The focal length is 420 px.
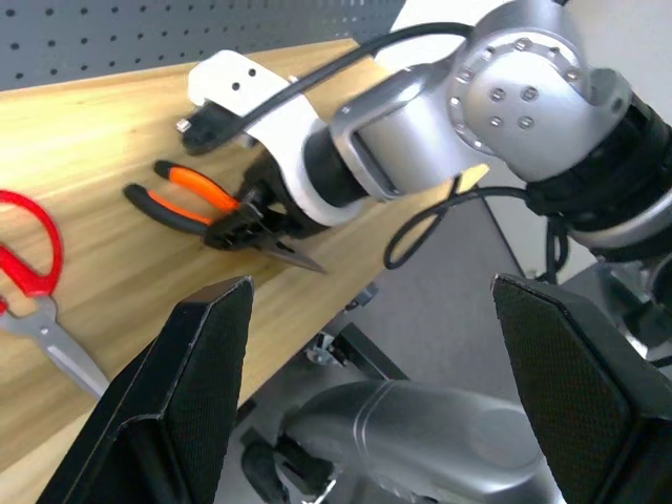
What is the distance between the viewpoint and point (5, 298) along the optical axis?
23.5cm

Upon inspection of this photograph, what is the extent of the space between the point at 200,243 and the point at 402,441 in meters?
0.24

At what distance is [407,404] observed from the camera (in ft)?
1.24

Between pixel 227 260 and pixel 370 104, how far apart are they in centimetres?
17.3

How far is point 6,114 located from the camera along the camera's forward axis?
30.2cm

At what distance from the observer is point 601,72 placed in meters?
0.18

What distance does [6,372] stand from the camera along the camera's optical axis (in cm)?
21.7

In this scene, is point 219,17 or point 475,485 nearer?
point 475,485

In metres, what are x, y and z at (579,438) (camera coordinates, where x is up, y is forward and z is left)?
(-0.032, 0.069, -0.041)

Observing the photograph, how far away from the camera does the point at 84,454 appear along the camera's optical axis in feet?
0.18

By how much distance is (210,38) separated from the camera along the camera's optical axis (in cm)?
43.4

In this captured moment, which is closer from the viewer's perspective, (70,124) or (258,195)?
(258,195)

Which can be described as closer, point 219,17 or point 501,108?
point 501,108

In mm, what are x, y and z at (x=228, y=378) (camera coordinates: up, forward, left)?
(-26, 84, 22)

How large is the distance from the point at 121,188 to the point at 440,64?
0.24 metres

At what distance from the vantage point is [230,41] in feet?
1.51

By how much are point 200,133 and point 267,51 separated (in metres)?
0.34

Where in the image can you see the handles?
(207, 188)
